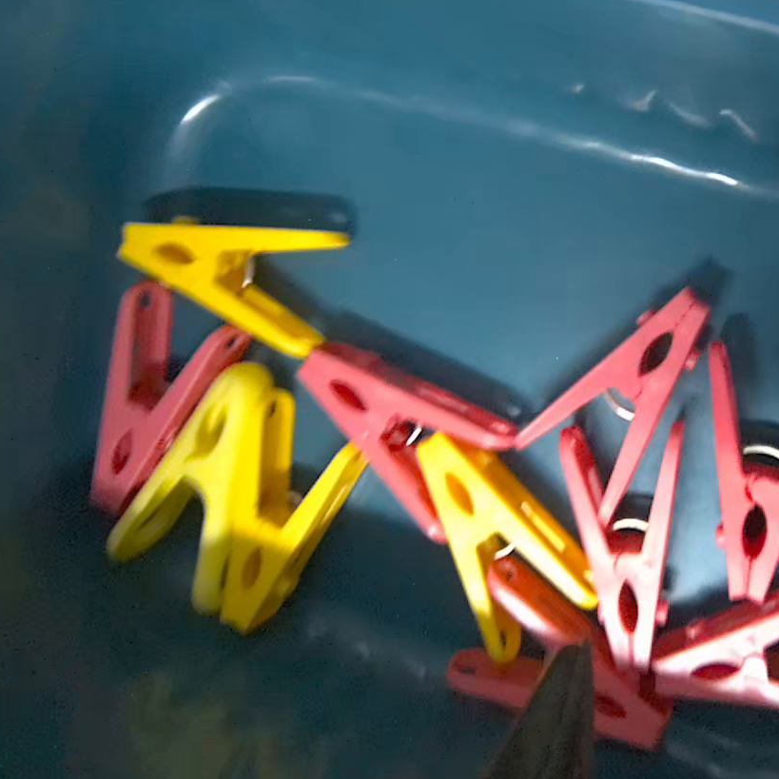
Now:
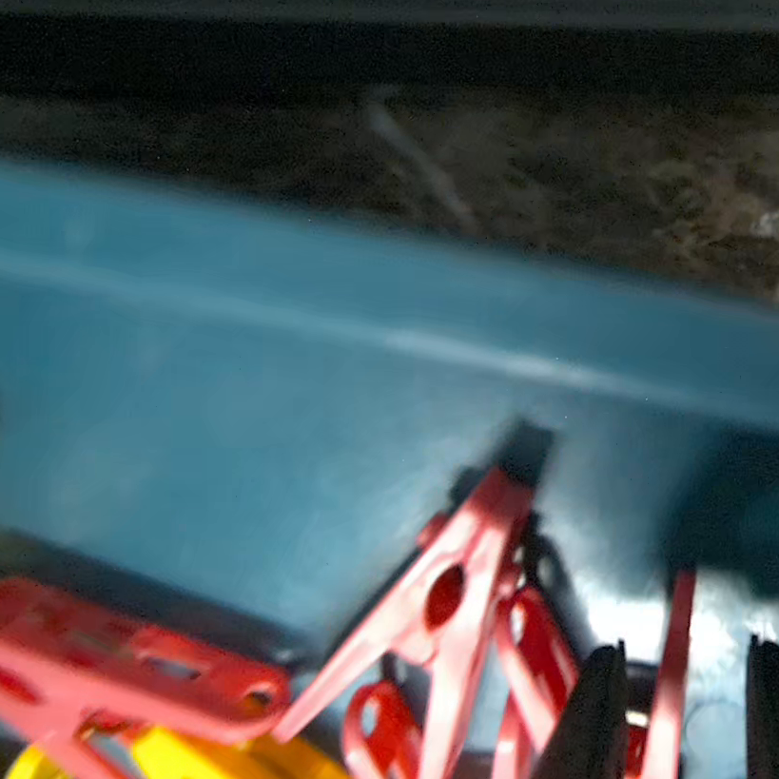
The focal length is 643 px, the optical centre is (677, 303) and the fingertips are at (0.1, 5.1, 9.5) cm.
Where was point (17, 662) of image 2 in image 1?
[355, 379]
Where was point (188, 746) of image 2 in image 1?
[456, 447]
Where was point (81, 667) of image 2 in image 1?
[396, 387]
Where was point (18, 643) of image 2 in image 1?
[358, 367]
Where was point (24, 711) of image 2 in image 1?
[352, 416]
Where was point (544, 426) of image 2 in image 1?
[723, 266]
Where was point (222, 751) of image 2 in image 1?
[478, 454]
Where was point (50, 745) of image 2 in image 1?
[363, 442]
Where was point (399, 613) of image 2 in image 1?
[619, 363]
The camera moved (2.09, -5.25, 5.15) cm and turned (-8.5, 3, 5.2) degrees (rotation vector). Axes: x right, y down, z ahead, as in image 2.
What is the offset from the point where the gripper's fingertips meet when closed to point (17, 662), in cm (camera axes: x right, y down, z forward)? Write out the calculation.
Same point in image 1: (355, 379)
Lens distortion: small
Corrected for the turn = (355, 379) rotated by (8.5, -3, -5.2) degrees = (319, 315)
Shift in y = 315 − 662 = -347 px
Pixels from centre = 315 − 303 = 12 px
Depth = (focal length × move down − pixels from centre × move ahead) / shift = (643 × (-5.25) − 12 × 5.15) / (-347) = (-3375.75 − 61.8) / (-347) = -3437.55 / (-347) = 9.9 cm
Right of the camera ≈ -10.2 cm
Down from the camera ≈ 5.2 cm
Offset = (right, down, depth) − fingertips = (-10.2, 5.2, 9.9) − (0.1, 5.1, 9.5) = (-10.3, 0.1, 0.4) cm
Between the fingers? no
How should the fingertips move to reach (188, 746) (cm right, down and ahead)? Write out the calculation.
Same point in image 1: (456, 447)
Lens distortion: small
Corrected for the turn = (456, 447) rotated by (8.5, -3, -5.2) degrees = (433, 372)
Shift in y = 372 − 746 = -374 px
Pixels from centre = 372 − 303 = 69 px
Depth = (focal length × move down − pixels from centre × move ahead) / shift = (643 × (-5.25) − 69 × 5.15) / (-374) = (-3375.75 − 355.35) / (-374) = -3731.1 / (-374) = 10.0 cm
Right of the camera ≈ -7.7 cm
Down from the camera ≈ 6.4 cm
Offset = (right, down, depth) − fingertips = (-7.7, 6.4, 10.0) − (0.1, 5.1, 9.5) = (-7.8, 1.3, 0.5) cm
Between the fingers? no
